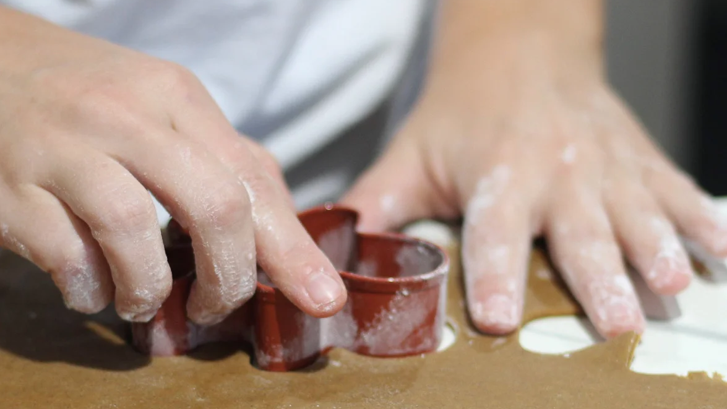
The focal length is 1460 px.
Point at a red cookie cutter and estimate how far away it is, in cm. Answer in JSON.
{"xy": [299, 336], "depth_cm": 41.5}
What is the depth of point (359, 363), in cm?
42.4
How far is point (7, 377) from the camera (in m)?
0.412
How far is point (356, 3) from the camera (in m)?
0.555
